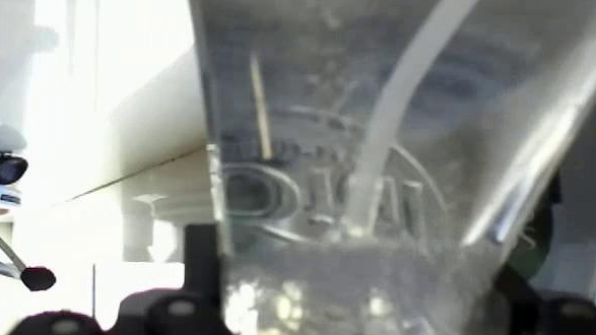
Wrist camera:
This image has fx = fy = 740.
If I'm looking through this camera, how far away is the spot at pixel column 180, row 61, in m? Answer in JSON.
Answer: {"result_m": 0.375}
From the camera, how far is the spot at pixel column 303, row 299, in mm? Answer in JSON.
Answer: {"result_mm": 159}
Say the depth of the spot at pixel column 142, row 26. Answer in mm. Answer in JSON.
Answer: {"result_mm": 318}
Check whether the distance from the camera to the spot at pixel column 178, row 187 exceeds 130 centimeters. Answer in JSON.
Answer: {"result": false}
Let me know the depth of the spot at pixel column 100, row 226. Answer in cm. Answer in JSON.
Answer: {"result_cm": 103.0}
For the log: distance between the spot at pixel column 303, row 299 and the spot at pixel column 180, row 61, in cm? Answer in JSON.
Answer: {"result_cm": 24.0}
